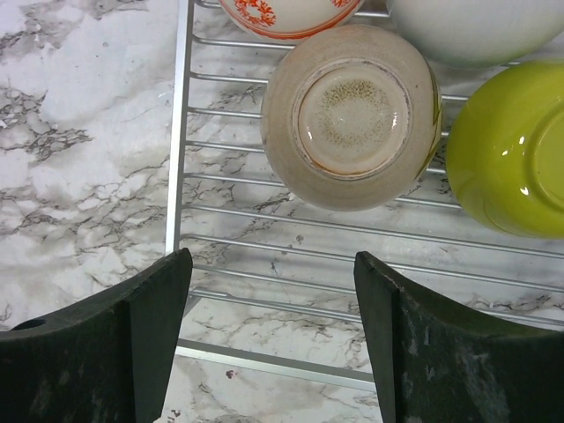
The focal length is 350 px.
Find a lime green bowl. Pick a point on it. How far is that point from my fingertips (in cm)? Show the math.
Where the fingertips would meet: at (271, 259), depth ≈ 14.9 cm
Lime green bowl: at (507, 162), depth ≈ 18.2 cm
Ahead = object depth - fingertip depth = 18.2 - 14.9 = 3.3 cm
Right of the fingertips ≈ 12.4 cm
Down from the fingertips ≈ -4.7 cm
Total distance = √(ahead² + right² + down²) = √(3.3² + 12.4² + (-4.7)²) = 13.7 cm
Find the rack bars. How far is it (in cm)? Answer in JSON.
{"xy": [264, 247], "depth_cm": 30.4}
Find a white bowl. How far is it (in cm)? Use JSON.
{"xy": [476, 26], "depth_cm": 17.4}
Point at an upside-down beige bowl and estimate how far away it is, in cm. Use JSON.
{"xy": [352, 115], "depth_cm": 17.1}
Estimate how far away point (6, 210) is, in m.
0.337
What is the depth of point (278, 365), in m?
0.220
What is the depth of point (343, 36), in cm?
17.1
